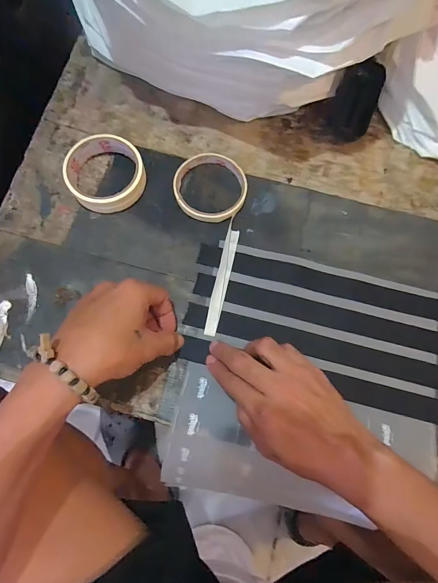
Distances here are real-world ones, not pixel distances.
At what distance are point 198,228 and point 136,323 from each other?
0.16m

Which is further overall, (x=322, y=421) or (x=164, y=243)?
(x=164, y=243)

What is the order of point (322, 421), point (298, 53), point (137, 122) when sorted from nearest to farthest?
point (322, 421), point (298, 53), point (137, 122)

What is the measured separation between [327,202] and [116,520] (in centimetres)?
43.7

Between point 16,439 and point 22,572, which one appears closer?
point 16,439

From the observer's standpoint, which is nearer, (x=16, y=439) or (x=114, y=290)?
(x=16, y=439)

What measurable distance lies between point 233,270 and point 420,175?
0.886ft

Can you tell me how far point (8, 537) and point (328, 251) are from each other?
0.40 metres

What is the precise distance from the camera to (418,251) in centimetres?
39.2

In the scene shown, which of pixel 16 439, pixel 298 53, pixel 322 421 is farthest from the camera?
pixel 298 53

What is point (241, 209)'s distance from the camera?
1.280 feet

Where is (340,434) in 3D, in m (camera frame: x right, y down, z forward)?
(0.097, 0.115, 0.261)

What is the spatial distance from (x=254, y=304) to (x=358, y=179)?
208 millimetres

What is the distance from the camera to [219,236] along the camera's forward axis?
38.1cm

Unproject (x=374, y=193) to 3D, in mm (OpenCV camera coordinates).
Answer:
(194, -123, 405)

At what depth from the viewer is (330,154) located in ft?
1.36

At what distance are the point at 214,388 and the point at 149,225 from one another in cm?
19.9

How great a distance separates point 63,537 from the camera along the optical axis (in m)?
0.31

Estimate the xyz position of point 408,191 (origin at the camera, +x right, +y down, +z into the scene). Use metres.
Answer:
(0.237, -0.124, 0.406)

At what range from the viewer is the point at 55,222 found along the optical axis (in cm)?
38.0

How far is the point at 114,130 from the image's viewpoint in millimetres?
411

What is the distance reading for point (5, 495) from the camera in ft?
0.75

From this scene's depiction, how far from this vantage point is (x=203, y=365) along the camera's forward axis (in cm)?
34.0
